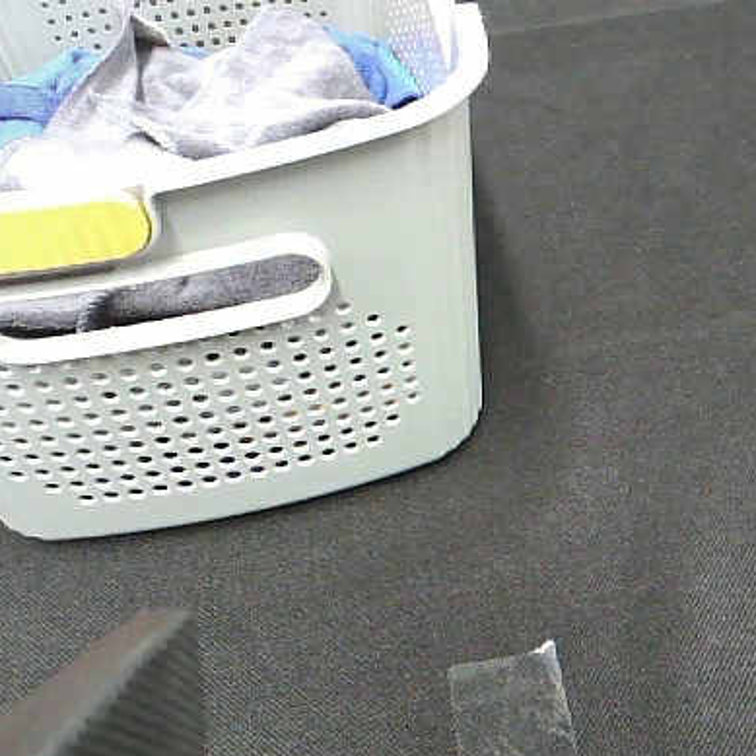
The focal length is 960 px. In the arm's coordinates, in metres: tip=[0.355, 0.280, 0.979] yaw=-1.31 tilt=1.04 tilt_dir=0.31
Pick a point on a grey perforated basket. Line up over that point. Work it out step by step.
Grey perforated basket: pixel (224, 389)
Spot straight below the gripper: below the image
Error right in the image ≈ -0.112 m
Error up in the image ≈ 0.193 m
Image right, in the arm's axes = (cos(yaw), sin(yaw)) = (cos(-1.31), sin(-1.31)) = (0.258, -0.966)
Image up, in the arm's axes = (-sin(yaw), cos(yaw)) = (0.966, 0.258)
Move = error right × image right + error up × image up = -0.112 × (0.258, -0.966) + 0.193 × (0.966, 0.258) = (0.158, 0.158) m
Goal = tip + move = (0.355, 0.280) + (0.158, 0.158) = (0.513, 0.438) m
Length of the move = √(0.158² + 0.158²) = 0.223 m
Lined up already (within 0.02 m)? 0.223 ≥ 0.02, so no
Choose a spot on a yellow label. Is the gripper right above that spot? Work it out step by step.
Yellow label: pixel (8, 238)
Spot straight below the gripper: below the image
Error right in the image ≈ -0.148 m
Error up in the image ≈ 0.174 m
Image right, in the arm's axes = (cos(yaw), sin(yaw)) = (cos(-1.31), sin(-1.31)) = (0.258, -0.966)
Image up, in the arm's axes = (-sin(yaw), cos(yaw)) = (0.966, 0.258)
Move = error right × image right + error up × image up = -0.148 × (0.258, -0.966) + 0.174 × (0.966, 0.258) = (0.130, 0.188) m
Goal = tip + move = (0.355, 0.280) + (0.130, 0.188) = (0.485, 0.468) m
Length of the move = √(0.130² + 0.188²) = 0.229 m
Lined up (within 0.02 m)? 0.229 ≥ 0.02, so no
